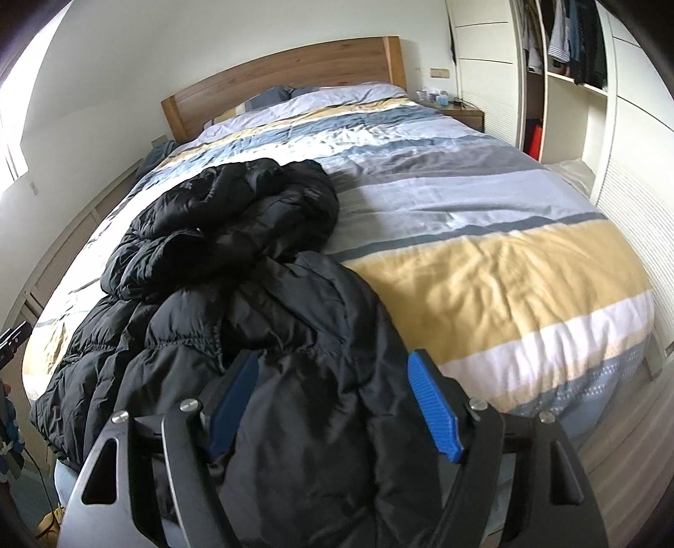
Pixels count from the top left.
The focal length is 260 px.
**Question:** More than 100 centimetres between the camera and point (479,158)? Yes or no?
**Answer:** no

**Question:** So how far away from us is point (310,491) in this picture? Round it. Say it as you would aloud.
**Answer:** twelve centimetres

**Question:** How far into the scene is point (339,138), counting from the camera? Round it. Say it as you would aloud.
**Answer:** seventy-eight centimetres

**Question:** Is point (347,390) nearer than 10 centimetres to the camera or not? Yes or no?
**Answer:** no

